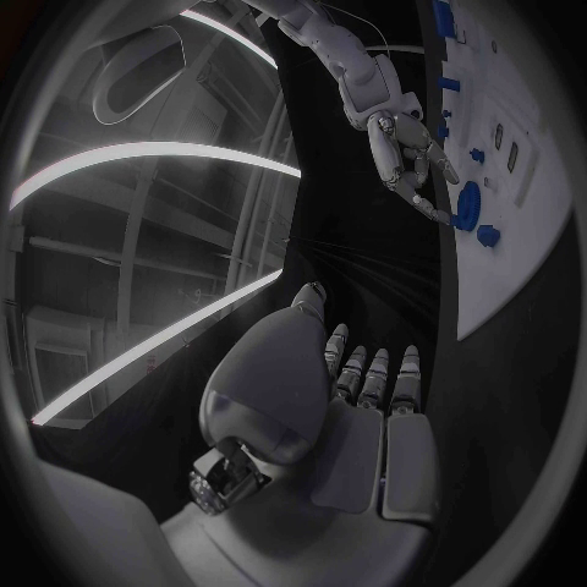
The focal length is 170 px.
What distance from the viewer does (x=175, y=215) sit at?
159.0 cm

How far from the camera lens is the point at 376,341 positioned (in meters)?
0.805
